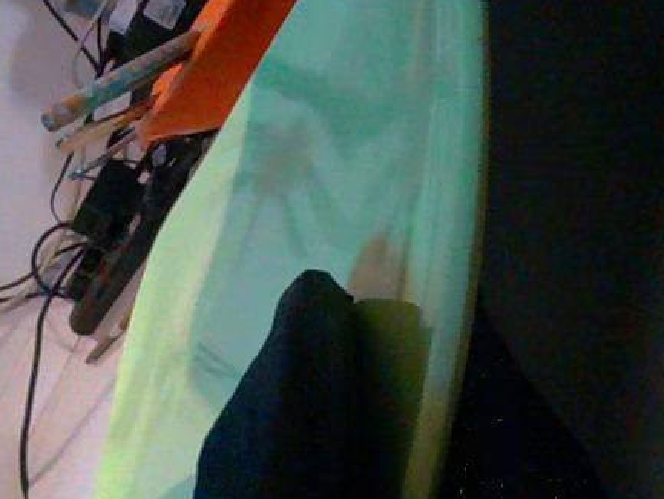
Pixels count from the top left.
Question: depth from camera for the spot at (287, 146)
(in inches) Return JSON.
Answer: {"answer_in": 6.7}

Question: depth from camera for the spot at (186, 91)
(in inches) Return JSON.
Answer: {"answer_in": 10.8}

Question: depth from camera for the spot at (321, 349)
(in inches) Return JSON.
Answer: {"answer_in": 2.8}

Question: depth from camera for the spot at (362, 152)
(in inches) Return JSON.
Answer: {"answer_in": 5.2}

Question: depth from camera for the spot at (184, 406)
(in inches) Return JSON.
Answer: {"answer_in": 7.4}

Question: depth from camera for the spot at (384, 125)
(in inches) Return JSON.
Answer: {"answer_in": 4.8}

